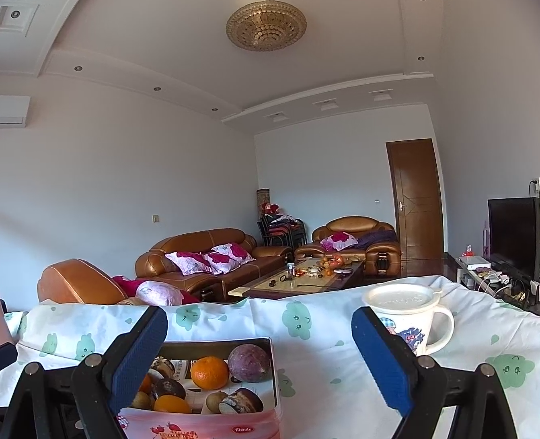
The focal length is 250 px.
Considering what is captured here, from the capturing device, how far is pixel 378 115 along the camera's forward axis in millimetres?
3965

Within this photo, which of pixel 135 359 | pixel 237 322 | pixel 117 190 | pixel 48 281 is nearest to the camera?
pixel 135 359

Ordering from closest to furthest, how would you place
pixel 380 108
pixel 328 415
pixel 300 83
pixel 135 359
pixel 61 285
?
1. pixel 135 359
2. pixel 328 415
3. pixel 61 285
4. pixel 300 83
5. pixel 380 108

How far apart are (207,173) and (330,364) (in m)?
3.76

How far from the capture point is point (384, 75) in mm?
2962

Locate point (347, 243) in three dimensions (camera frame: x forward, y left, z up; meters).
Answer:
(3.410, -1.107, -0.327)

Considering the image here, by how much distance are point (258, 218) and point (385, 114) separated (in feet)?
10.45

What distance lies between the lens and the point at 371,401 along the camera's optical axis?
0.617 ft

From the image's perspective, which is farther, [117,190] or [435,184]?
[435,184]

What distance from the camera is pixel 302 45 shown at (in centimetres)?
232.7

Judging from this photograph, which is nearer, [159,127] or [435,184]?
[159,127]

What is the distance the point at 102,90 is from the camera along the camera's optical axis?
2.16m

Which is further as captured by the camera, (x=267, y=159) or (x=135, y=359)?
(x=267, y=159)

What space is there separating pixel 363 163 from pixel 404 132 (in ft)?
3.30

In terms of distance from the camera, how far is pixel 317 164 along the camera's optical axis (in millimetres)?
4506

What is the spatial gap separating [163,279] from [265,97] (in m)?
3.08

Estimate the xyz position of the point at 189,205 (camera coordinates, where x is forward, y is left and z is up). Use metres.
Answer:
(3.370, 1.127, 0.215)

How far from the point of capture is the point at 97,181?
215.1 cm

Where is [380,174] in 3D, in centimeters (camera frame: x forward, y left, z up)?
(401.3, -194.9, 81.8)

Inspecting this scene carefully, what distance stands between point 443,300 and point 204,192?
362.1 cm

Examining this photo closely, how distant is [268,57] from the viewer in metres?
2.54

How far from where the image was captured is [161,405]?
17.3cm

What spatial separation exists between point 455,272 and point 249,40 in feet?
12.63
